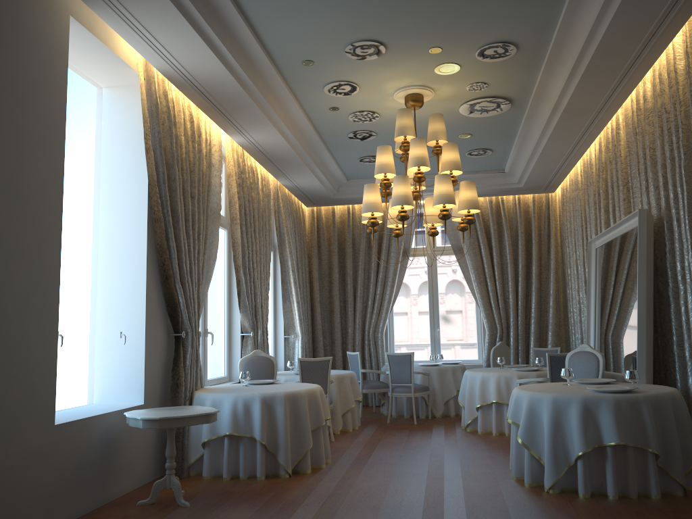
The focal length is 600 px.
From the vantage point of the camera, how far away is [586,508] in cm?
468

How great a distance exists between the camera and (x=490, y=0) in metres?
5.34

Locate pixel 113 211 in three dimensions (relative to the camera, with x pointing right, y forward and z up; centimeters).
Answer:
(-240, 617, 50)

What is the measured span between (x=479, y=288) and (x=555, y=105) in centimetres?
493

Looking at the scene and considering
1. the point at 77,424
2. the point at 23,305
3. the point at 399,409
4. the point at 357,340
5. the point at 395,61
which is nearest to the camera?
the point at 23,305

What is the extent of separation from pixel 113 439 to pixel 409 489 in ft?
8.77

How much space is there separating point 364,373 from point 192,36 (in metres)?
8.03

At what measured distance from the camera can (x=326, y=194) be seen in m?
11.4

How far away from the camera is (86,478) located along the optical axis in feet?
16.0

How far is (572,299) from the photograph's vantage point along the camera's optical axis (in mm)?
10746

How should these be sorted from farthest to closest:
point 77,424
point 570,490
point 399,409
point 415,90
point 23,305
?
point 399,409 → point 415,90 → point 570,490 → point 77,424 → point 23,305

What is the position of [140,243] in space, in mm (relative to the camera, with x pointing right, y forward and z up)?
(-2086, 6076, 161)

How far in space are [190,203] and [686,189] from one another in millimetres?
5079

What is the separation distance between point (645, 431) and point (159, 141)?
17.3 ft

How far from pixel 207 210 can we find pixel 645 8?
5.05m

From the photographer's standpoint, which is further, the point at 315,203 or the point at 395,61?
the point at 315,203

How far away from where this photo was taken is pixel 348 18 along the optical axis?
5592mm

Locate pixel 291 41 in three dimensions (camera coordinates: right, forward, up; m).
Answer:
(-0.54, 6.00, 2.18)

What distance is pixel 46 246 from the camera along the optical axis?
452 centimetres

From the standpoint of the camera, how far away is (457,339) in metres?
18.4

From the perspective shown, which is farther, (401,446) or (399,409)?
(399,409)

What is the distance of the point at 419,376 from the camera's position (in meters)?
10.1

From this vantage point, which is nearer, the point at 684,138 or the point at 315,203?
the point at 684,138
